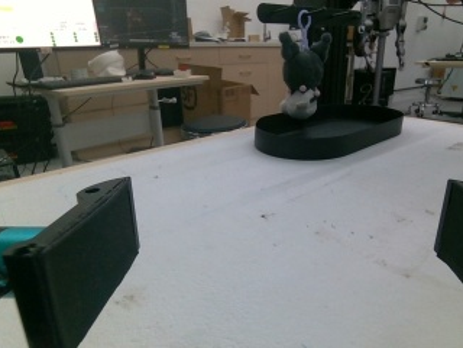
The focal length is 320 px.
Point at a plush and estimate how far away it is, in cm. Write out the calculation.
Position in the image: (304, 58)
Edge pixels: (305, 47), (305, 118)
Apparent size = 118 - 47 = 71 px
Actual size ≈ 10.6 cm
Distance = focal length × actual size / apparent size = 320 × 10.6 / 71 = 47.8 cm
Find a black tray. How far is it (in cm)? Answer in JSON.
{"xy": [321, 139], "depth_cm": 39.7}
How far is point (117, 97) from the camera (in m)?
1.96
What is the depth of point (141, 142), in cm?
252.0
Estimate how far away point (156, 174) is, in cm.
37.2
